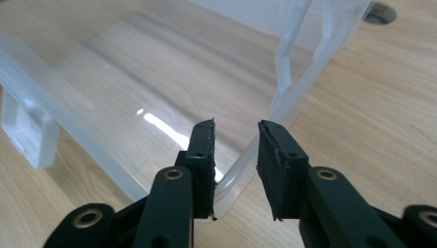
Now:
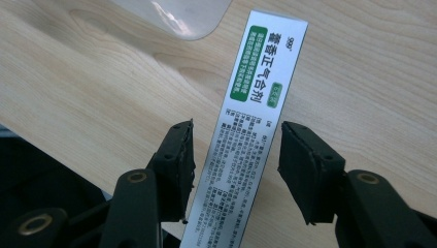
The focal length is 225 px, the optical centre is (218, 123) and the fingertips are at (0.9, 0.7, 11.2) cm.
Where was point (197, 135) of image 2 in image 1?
out of view
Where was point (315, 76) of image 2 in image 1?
out of view
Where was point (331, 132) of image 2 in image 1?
out of view
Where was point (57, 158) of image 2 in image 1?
out of view
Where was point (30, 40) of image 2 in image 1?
[37, 186]
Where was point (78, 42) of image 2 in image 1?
[83, 199]
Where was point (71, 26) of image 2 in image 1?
[83, 180]
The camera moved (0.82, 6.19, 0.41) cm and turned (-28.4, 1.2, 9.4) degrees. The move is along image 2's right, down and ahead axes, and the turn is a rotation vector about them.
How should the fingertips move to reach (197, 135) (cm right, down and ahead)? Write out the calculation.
Match in image 1: out of view, so can't triangulate
Estimated depth ~ 20.1 cm
Right of the camera = (x - centre x) * depth / focal length = (197 - 218) * 20.1 / 225 = -1.9 cm
Down from the camera = (y - centre y) * depth / focal length = (135 - 123) * 20.1 / 225 = 1.1 cm
From the fingertips = (right, down, depth) - fingertips = (-1.9, 1.1, 20.1) - (0.9, 0.7, 11.2) = (-2.8, 0.4, 8.9) cm
Would closing now pinch that exact spot? no
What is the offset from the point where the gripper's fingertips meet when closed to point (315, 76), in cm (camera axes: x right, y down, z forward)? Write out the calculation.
Match in image 1: out of view, so can't triangulate
Estimated depth ~ 19.1 cm
Right of the camera ~ 8.4 cm
Down from the camera ~ -4.0 cm
From the fingertips = (right, down, depth) - fingertips = (8.4, -4.0, 19.1) - (0.9, 0.7, 11.2) = (7.5, -4.7, 7.9) cm
Would closing now pinch that exact spot? no
